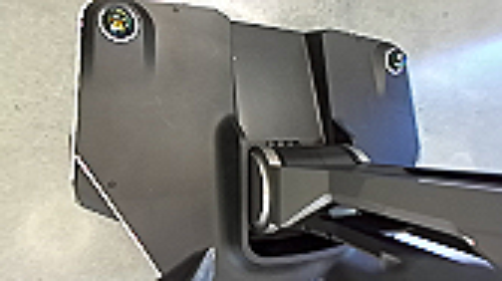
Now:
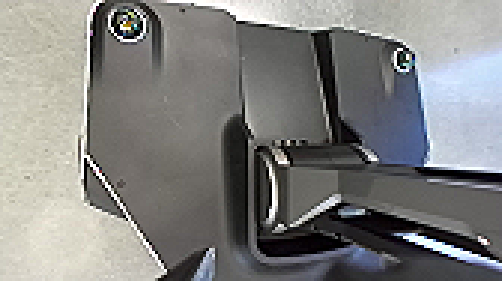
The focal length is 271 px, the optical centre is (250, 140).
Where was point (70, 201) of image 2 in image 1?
[61, 201]
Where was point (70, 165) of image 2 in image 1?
[60, 166]
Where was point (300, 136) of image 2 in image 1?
[292, 136]
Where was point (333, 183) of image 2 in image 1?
[324, 183]
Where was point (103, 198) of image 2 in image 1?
[94, 198]
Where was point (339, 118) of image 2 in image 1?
[330, 118]
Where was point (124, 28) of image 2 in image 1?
[115, 28]
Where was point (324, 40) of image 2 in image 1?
[315, 40]
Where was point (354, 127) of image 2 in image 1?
[345, 127]
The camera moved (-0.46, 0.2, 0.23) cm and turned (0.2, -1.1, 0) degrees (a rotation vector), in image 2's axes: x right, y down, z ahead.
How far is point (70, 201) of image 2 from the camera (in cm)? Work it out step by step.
Same point in image 1: (61, 201)
Lens distortion: small
With the camera's turn undone = (61, 201) rotated by (-0.2, 1.1, 0) degrees = (68, 201)
Shift in x = 68 − 70 = -2 px, too small to triangulate
Depth by eye ≈ 63.9 cm
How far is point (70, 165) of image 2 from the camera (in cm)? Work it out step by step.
Same point in image 1: (60, 166)
Lens distortion: small
With the camera's turn undone = (60, 166) rotated by (-0.2, 1.1, 0) degrees = (68, 167)
Shift in x = 68 − 70 = -2 px, too small to triangulate
Depth by eye ≈ 63.8 cm
